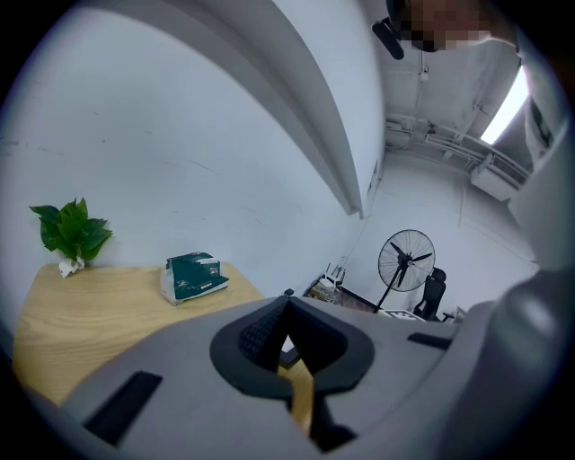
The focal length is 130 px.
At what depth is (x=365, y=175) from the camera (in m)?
1.193

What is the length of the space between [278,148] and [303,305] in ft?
1.846

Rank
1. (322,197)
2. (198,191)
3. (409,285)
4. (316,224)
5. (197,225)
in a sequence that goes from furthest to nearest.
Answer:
(409,285)
(316,224)
(322,197)
(197,225)
(198,191)

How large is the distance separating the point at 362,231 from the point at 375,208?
501 mm

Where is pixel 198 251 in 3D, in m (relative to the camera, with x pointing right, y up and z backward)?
(-0.292, -0.069, -0.395)

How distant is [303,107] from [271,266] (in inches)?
32.81

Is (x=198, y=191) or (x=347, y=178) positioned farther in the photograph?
(x=347, y=178)

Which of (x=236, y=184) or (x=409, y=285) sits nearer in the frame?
(x=236, y=184)

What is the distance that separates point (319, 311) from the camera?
0.266 feet

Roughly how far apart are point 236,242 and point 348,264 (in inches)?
96.15

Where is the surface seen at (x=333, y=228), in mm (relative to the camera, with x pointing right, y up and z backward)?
(532, 17, -1506)

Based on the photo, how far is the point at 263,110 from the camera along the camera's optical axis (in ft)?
1.229

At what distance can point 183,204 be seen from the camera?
31.6cm

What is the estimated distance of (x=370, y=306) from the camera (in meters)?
2.151

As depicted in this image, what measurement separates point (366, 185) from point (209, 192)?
1.618 m

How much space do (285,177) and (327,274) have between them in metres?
1.781

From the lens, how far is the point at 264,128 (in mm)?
412

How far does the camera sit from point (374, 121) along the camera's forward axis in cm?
94.2

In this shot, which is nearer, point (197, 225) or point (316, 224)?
point (197, 225)

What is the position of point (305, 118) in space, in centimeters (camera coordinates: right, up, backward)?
(8.7, 52.9, -52.8)

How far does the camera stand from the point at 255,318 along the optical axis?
73 millimetres

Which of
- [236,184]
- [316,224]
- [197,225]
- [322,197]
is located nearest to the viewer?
[197,225]

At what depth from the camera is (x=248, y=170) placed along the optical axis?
43.7 centimetres
